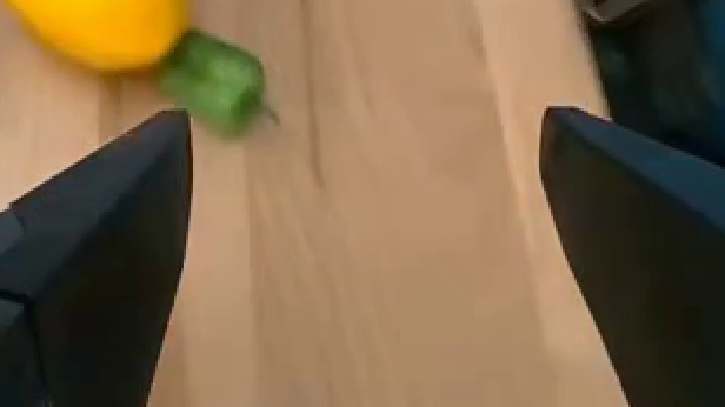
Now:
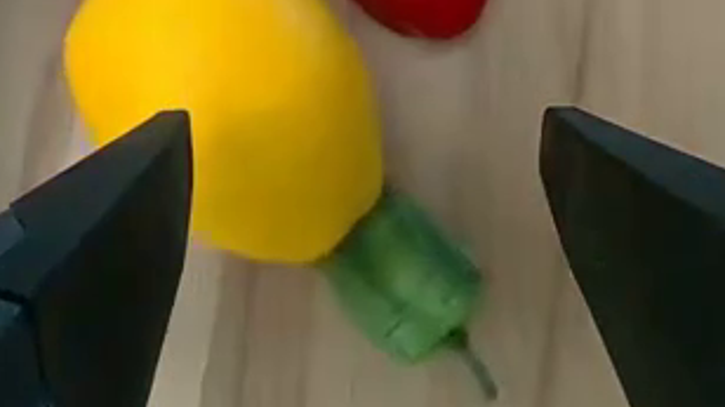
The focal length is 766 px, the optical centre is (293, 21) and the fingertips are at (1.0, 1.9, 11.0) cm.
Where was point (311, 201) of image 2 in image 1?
[151, 35]
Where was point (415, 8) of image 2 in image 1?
out of view
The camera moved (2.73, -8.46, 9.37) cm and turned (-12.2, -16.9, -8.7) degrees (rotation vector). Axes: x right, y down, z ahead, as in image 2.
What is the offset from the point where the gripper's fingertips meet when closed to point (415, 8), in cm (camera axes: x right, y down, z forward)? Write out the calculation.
Match in image 1: out of view, so can't triangulate
Depth by eye ≈ 15.5 cm
Right of the camera = (x − centre x) × depth / focal length = (415 − 293) × 15.5 / 766 = 2.5 cm
Down from the camera = (y − centre y) × depth / focal length = (8 − 21) × 15.5 / 766 = -0.3 cm
From the fingertips = (right, down, depth) − fingertips = (2.5, -0.3, 15.5) − (1.0, 1.9, 11.0) = (1.5, -2.2, 4.5) cm
Would closing now pinch that exact spot? no
